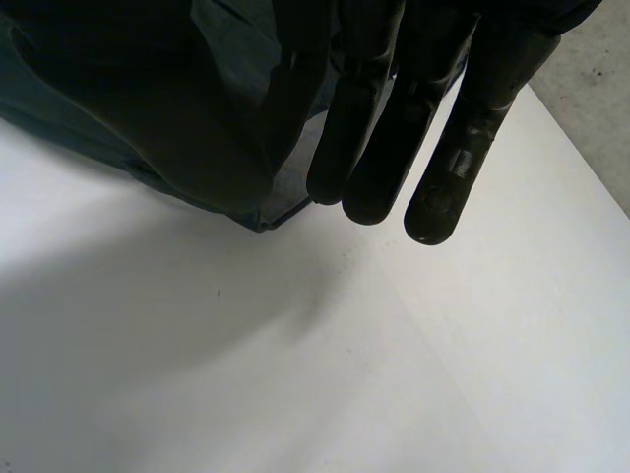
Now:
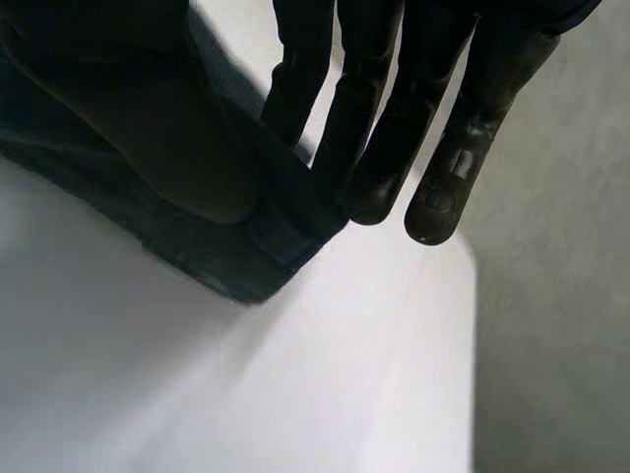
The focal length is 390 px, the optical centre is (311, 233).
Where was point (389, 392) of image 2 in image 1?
out of view
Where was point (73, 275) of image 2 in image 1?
[429, 374]
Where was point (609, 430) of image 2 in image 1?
out of view
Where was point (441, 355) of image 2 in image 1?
out of view
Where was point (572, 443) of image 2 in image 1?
out of view
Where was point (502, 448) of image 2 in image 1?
out of view
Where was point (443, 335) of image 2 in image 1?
out of view
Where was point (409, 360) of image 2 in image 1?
out of view
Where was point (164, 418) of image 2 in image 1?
out of view
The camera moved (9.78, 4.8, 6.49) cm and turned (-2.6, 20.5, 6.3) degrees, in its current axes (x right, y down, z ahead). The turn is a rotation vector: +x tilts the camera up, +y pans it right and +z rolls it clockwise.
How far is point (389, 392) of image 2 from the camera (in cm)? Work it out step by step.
In image 1: out of view, so can't triangulate
Estimated depth ≈ 30.6 cm
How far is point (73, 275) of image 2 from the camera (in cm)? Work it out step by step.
In image 1: (429, 374)
Lens distortion: small
Corrected for the turn = (429, 374) rotated by (2.6, -20.5, -6.3) degrees = (298, 343)
Disparity in x = 298 - 73 = 225 px
Pixels from centre = 298 - 311 = -13 px
Depth = (focal length * move right - pixels from centre * move ahead) / disparity = (390 * 9.78 - (-13) * 6.49) / 225 = (3814.2 - (-84.37)) / 225 = 3898.57 / 225 = 17.3 cm
